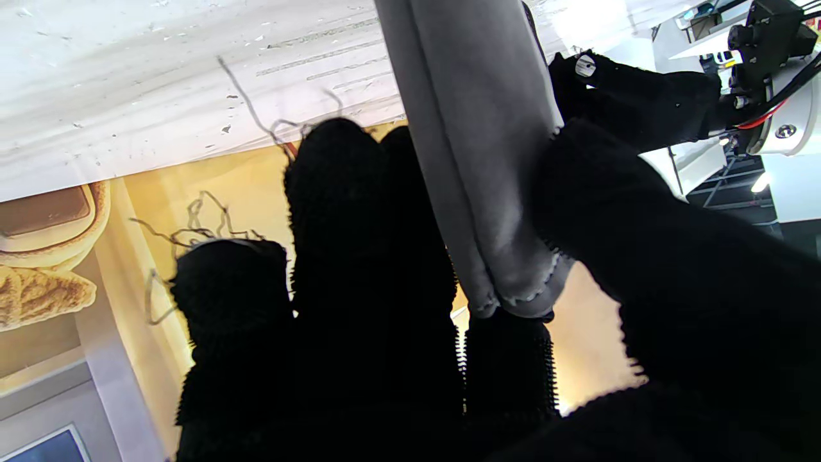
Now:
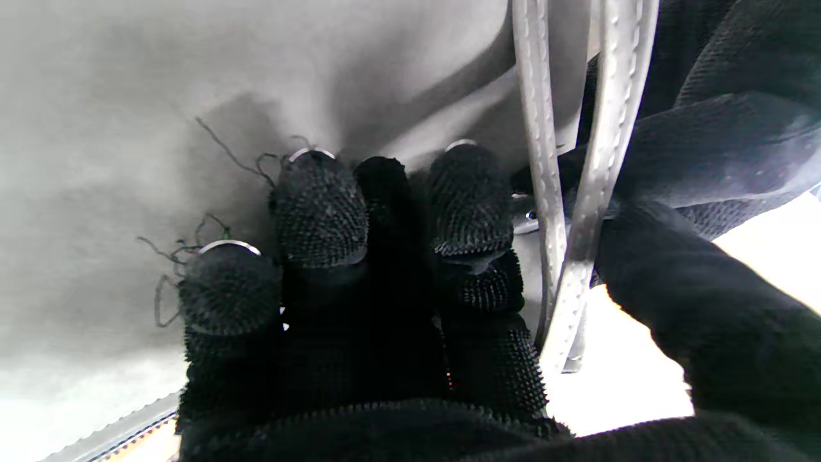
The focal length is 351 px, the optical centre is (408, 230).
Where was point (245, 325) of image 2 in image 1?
on the gripper
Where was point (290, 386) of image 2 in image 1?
on the gripper
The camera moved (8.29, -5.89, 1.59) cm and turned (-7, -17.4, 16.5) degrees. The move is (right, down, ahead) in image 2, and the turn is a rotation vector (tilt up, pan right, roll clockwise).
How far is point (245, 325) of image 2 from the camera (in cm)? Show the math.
Match in image 1: it moves with the camera, so can't triangulate
Depth by eye ≈ 7.8 cm
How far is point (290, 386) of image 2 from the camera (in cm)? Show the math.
Match in image 1: it moves with the camera, so can't triangulate
Depth by eye ≈ 7.9 cm
